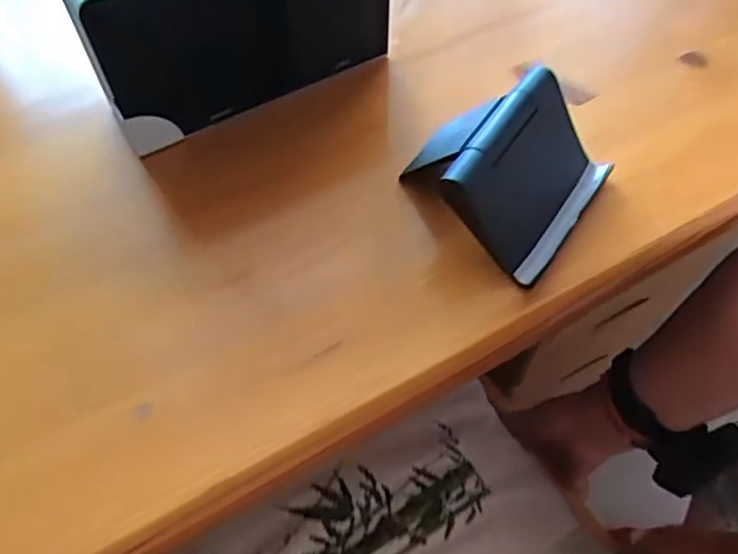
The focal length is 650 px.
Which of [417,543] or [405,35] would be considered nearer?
[405,35]

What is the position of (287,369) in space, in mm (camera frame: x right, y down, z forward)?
(-40, 46, 322)

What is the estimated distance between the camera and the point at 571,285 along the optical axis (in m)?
0.343

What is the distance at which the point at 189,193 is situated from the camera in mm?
380

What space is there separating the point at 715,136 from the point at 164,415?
36.9 cm

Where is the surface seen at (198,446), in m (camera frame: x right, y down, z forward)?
(-0.078, 0.077, 0.297)

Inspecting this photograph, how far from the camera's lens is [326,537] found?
47.9cm

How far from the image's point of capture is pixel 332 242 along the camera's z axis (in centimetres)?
36.3

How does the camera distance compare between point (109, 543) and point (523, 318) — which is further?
point (523, 318)

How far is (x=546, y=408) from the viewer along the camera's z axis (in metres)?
0.600

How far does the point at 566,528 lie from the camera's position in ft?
1.655

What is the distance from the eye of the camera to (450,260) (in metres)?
0.351

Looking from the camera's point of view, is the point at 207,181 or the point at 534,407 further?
the point at 534,407

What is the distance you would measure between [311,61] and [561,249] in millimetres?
195

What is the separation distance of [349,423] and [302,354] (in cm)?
4.2

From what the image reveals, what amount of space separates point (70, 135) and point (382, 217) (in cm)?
19.9

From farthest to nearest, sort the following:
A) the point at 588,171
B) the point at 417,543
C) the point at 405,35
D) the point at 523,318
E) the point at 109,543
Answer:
the point at 417,543 → the point at 405,35 → the point at 588,171 → the point at 523,318 → the point at 109,543

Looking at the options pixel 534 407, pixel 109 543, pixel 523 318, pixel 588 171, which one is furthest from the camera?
pixel 534 407

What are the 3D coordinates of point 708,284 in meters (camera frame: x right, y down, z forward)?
(0.237, 0.005, 0.448)

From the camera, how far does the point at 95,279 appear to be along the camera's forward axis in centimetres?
34.5

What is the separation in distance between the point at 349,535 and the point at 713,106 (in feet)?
1.288

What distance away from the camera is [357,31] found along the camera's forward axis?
409 millimetres
